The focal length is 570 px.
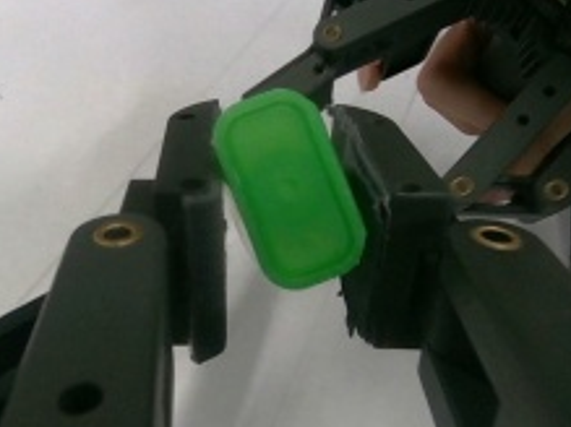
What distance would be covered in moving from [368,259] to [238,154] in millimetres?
27

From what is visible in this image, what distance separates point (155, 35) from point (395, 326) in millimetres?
226

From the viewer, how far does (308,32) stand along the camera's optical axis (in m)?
0.329

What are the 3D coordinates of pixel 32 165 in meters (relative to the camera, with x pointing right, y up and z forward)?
(-0.096, 0.018, 0.207)

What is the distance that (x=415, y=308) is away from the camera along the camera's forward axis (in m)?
0.094

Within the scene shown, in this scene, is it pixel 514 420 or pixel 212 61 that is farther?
pixel 212 61

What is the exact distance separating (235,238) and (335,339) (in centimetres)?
5.5

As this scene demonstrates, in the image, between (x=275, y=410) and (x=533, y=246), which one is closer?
(x=533, y=246)

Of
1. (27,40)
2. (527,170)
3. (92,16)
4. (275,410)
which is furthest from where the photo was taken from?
(92,16)

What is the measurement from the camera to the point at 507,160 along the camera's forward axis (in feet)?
0.491

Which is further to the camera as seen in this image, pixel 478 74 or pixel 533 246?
pixel 478 74

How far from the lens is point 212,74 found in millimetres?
276

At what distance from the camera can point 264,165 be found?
89mm

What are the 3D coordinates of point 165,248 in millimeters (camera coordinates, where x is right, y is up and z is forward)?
(-17, -5, 77)

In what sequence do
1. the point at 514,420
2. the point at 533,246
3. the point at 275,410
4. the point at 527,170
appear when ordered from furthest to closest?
1. the point at 275,410
2. the point at 527,170
3. the point at 533,246
4. the point at 514,420

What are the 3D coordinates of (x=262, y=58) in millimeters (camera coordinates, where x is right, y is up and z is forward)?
(-13, 82, 299)

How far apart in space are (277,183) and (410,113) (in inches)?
9.82

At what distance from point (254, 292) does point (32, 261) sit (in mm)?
81

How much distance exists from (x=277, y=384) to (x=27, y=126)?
138 mm

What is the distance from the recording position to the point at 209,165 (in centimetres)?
9.1

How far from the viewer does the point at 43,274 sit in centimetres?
18.6

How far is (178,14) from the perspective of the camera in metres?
0.293

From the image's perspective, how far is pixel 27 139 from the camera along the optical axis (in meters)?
0.213
